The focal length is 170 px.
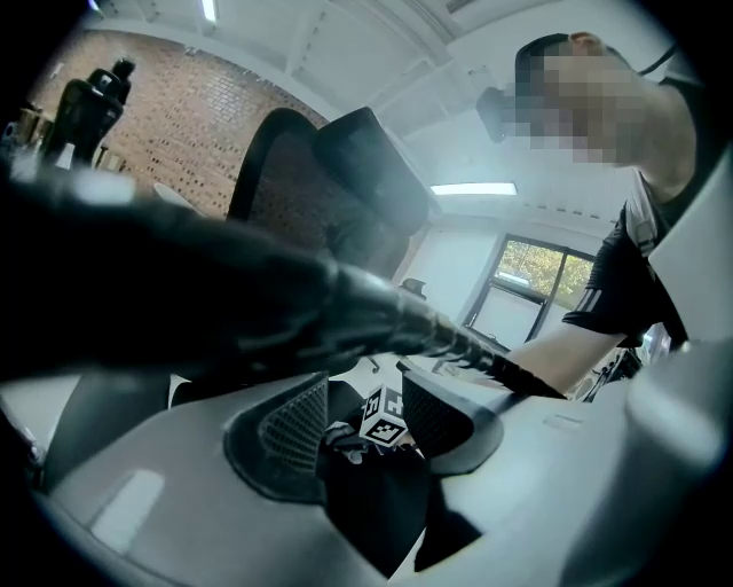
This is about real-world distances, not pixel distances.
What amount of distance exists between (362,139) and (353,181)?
0.316 ft

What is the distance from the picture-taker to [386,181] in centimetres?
39.1

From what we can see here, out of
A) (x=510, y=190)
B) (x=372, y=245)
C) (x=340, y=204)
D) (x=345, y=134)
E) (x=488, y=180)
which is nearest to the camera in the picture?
(x=345, y=134)

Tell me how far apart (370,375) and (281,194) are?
6.257 feet

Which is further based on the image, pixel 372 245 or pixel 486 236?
pixel 486 236

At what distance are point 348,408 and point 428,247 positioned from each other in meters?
3.282

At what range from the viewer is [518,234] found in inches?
87.45

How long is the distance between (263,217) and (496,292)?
2963 millimetres

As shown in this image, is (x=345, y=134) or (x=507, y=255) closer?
(x=345, y=134)

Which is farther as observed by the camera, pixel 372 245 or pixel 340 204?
pixel 372 245

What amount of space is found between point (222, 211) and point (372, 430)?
100.05 inches

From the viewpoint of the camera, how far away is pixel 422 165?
2.323m

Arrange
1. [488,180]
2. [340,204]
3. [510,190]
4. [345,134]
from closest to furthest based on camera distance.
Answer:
[345,134], [340,204], [510,190], [488,180]

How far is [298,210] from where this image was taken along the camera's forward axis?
1.074 ft

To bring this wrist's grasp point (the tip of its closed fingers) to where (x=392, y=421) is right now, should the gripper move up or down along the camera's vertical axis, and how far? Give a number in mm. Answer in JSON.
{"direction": "down", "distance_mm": 160}

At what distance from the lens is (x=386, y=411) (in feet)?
0.832

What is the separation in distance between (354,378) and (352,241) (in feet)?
5.089

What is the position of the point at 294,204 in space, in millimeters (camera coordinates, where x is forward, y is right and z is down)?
(318, -148, -178)

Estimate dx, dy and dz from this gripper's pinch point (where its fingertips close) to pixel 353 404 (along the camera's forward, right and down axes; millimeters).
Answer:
(353, -50, 284)

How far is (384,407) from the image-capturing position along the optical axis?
259 mm

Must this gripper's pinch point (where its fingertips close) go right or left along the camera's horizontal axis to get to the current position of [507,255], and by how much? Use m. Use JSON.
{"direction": "right", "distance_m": 2.257}

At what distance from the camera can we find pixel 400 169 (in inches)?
15.60

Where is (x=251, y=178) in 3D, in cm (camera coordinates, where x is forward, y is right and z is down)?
(23.6, -20.2, -19.7)

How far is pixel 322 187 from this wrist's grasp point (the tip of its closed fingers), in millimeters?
374

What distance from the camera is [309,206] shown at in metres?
0.340

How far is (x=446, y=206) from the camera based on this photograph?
2950mm

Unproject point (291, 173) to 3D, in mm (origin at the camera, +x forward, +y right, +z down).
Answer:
(283, -148, -230)
